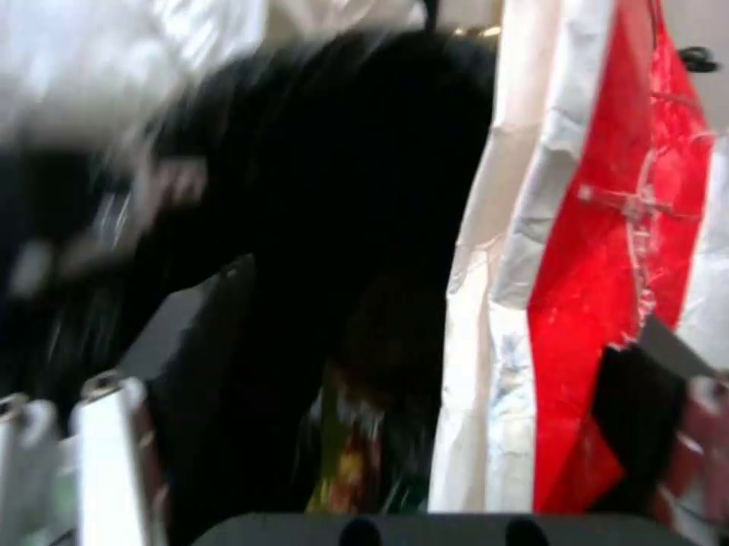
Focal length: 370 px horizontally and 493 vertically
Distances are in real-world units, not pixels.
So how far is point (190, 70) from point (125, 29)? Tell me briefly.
The straight-line distance between point (190, 70) and point (125, 29) is 66 mm.

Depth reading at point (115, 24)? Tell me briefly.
The range from the camera to point (115, 24) is 382 mm.

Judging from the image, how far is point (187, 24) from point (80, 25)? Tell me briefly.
distance from point (187, 24) to point (80, 25) is roughly 99 mm

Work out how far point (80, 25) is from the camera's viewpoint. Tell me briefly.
Point (80, 25) sits 363 mm from the camera.

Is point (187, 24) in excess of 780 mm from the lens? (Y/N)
N.

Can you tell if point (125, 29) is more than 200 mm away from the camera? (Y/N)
Y.

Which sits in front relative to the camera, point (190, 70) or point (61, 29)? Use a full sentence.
Of point (190, 70) and point (61, 29), the shallower in depth is point (61, 29).

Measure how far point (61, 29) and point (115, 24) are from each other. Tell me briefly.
The straight-line distance between point (61, 29) and point (115, 24) is 46 mm.

